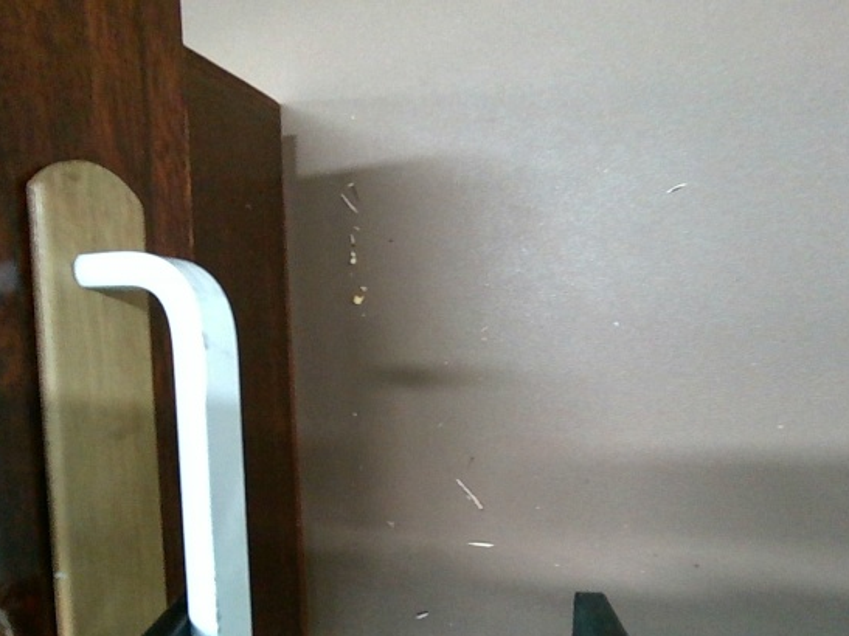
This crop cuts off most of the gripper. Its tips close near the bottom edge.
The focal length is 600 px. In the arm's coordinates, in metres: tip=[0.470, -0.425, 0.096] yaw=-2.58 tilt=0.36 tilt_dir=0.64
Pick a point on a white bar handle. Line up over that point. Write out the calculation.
White bar handle: at (194, 303)
Going straight down, the gripper lands at: (497, 493)
Offset right in the image ~ -0.025 m
Offset up in the image ~ 0.083 m
Image right, in the arm's axes = (cos(yaw), sin(yaw)) = (cos(-2.58), sin(-2.58)) = (-0.846, -0.533)
Image up, in the arm's axes = (-sin(yaw), cos(yaw)) = (0.533, -0.846)
Move = offset right * image right + offset up * image up = -0.025 * (-0.846, -0.533) + 0.083 * (0.533, -0.846) = (0.065, -0.057) m
New position = tip + move = (0.470, -0.425) + (0.065, -0.057) = (0.535, -0.482) m
Distance to move = sqrt(0.065**2 + (-0.057)**2) = 0.086 m
Lined up before moving (within 0.02 m)? 0.086 >= 0.02, so no
